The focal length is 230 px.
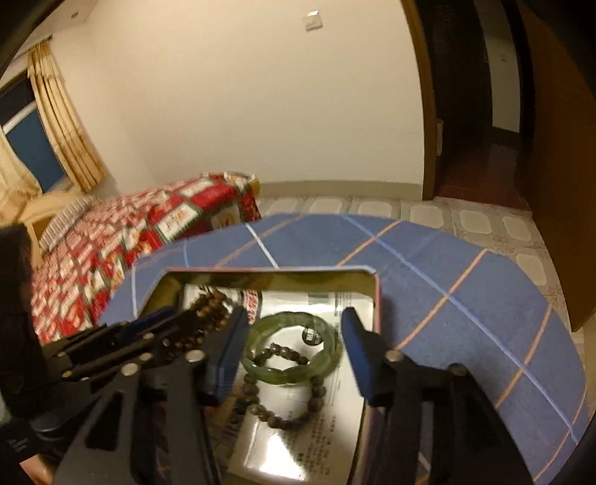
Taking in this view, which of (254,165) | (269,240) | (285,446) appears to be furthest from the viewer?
(254,165)

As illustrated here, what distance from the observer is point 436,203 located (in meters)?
1.100

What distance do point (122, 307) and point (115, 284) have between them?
0.304ft

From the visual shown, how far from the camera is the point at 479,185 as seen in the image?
1.105 metres

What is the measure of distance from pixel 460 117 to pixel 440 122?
0.916 m

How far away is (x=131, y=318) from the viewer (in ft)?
0.755

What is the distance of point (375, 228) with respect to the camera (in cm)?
22.0

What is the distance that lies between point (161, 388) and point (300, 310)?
133 mm

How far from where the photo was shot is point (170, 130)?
140.8 centimetres

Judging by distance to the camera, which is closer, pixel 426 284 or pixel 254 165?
pixel 426 284

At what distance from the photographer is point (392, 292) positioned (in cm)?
17.0

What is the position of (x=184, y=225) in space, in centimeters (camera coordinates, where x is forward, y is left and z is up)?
(38.0, 19.3, 5.4)

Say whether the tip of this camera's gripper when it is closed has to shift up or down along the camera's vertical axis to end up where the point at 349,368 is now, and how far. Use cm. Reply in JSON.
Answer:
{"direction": "down", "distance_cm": 4.2}

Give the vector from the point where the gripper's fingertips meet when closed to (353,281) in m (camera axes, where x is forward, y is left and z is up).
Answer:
(0.030, -0.044, 0.018)

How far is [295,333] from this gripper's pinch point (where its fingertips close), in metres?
0.051

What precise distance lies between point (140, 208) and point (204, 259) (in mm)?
441

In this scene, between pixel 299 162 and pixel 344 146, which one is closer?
pixel 344 146

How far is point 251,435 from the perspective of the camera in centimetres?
12.2

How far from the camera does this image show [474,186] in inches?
43.64

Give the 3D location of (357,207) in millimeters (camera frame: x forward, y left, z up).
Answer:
(1266, -383, 272)

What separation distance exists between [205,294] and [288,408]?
4.95 inches

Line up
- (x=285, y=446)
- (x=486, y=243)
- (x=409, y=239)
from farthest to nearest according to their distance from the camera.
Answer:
(x=486, y=243), (x=409, y=239), (x=285, y=446)

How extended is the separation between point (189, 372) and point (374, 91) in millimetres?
1198

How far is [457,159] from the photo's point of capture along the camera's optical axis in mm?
1382

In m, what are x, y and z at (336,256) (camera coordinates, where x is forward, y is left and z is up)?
(0.212, -0.043, -0.001)

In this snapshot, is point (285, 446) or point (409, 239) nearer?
point (285, 446)

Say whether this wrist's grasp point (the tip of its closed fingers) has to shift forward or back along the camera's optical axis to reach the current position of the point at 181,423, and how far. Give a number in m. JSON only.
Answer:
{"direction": "back", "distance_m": 0.084}
